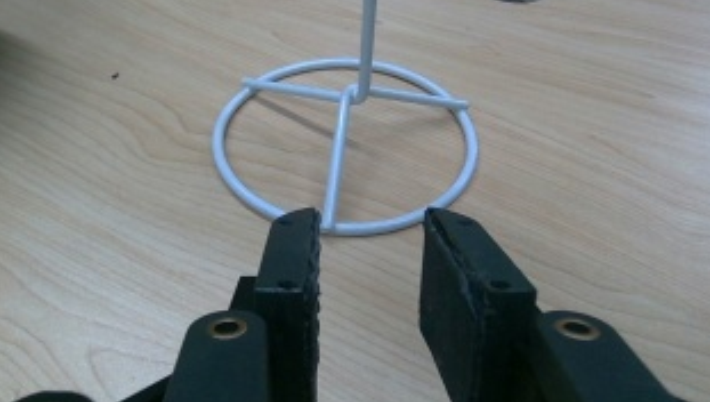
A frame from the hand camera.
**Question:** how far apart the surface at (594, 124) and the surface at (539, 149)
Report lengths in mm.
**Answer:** It comes to 42 millimeters.

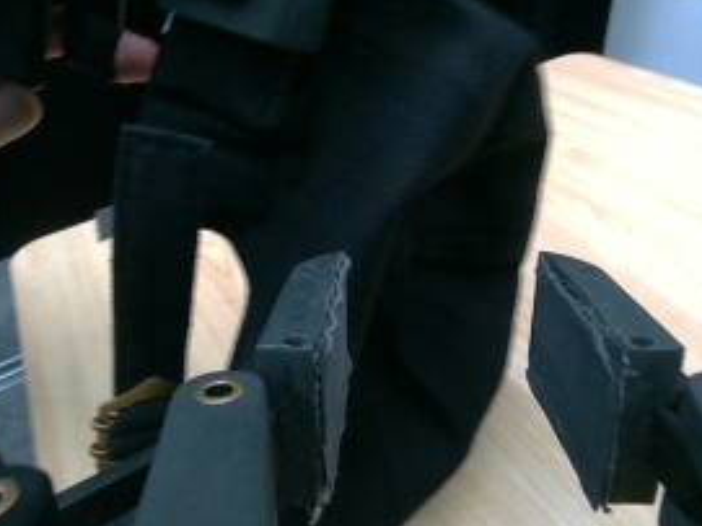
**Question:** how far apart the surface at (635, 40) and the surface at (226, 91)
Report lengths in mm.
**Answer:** It comes to 1611 millimeters.

